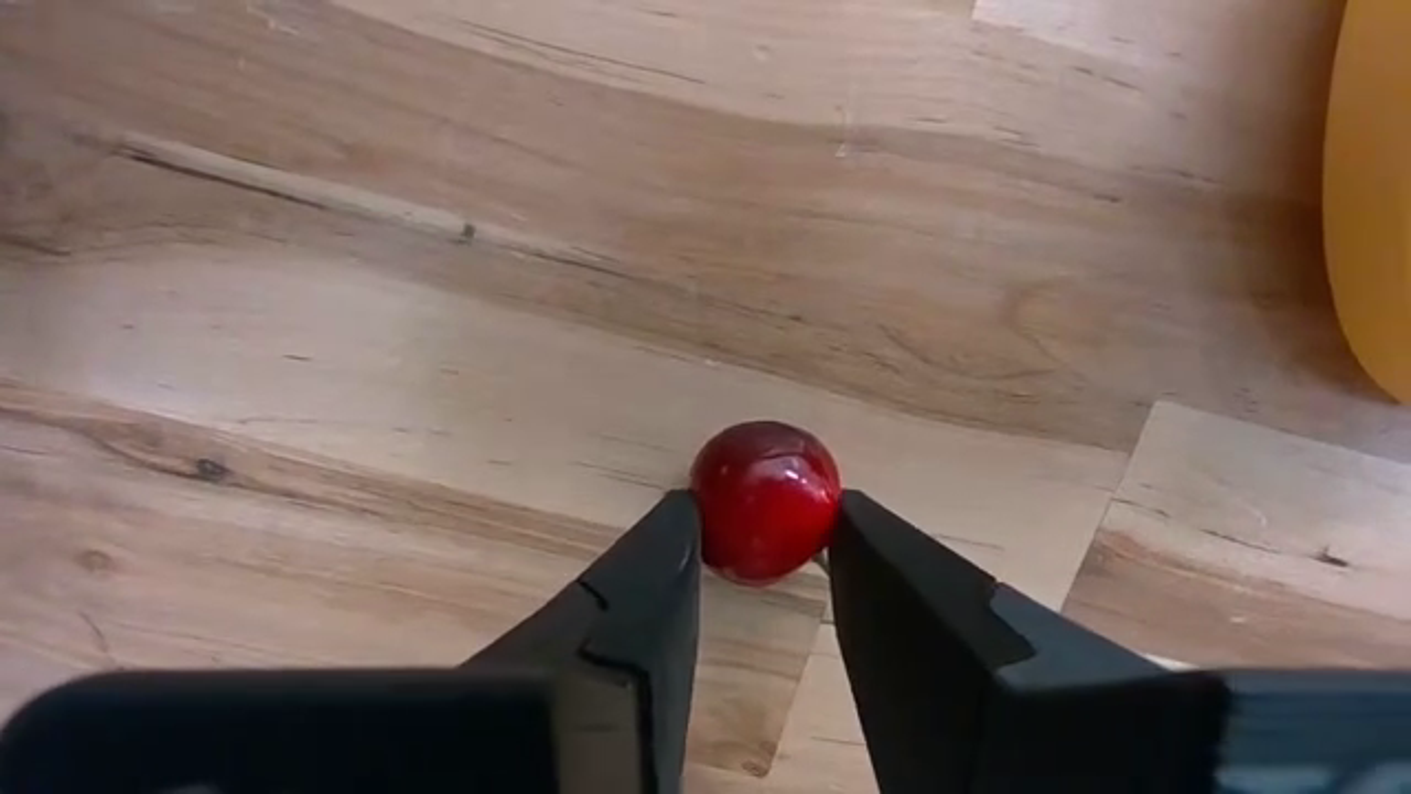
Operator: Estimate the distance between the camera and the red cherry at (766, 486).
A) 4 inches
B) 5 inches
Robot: A
